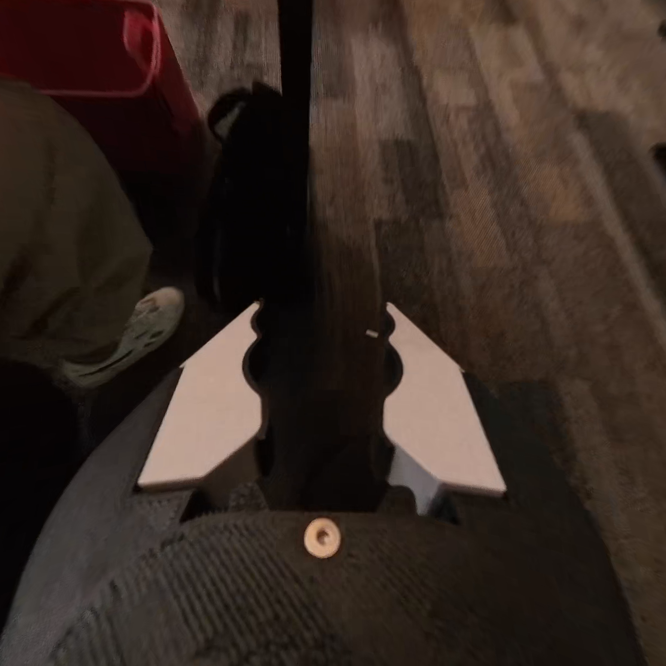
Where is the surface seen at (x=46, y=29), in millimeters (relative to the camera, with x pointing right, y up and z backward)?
(-728, 772, -733)

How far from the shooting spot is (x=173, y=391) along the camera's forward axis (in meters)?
0.082

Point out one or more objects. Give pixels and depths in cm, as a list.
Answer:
- red bin [82,67]: 81.1 cm
- carpet floor [490,165]: 101.2 cm
- black pole [295,28]: 44.0 cm
- black bag [245,172]: 55.3 cm

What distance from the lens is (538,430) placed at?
0.744 metres

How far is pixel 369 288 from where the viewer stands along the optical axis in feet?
2.699

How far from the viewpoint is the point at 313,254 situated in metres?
0.837

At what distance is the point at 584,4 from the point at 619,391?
1.819m

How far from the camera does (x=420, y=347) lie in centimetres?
10.1

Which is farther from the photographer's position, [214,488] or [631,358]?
[631,358]

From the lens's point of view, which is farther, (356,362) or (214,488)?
(356,362)

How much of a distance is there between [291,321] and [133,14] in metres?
0.752

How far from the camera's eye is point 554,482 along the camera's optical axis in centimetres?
6.4

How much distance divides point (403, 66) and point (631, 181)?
2.930 ft

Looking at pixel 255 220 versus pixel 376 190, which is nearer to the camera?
pixel 255 220

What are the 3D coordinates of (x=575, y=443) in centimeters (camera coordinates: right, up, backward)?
(57.7, -26.1, -74.1)

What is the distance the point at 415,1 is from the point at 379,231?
1.195m

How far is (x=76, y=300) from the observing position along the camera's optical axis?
28.7 centimetres

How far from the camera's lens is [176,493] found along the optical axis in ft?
0.196
